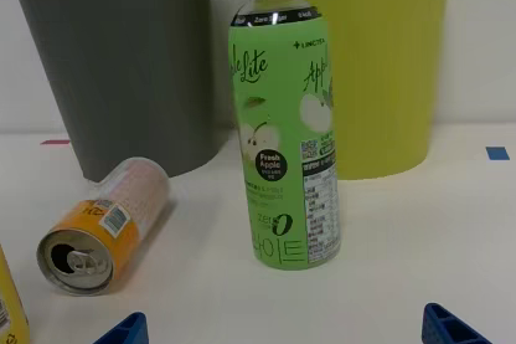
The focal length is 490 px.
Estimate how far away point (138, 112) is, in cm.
47.4
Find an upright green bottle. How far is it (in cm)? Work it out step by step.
Location: (287, 117)
Opposite edges: (235, 108), (331, 98)
Size in the image = sqrt((331 - 235)**2 + (108 - 98)**2) = 97 px
Physical size ~ 6.0 cm
Depth = focal length * physical size / size in the image = 490 * 6.0 / 97 = 30.3 cm
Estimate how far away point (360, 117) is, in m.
0.438
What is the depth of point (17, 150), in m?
0.658
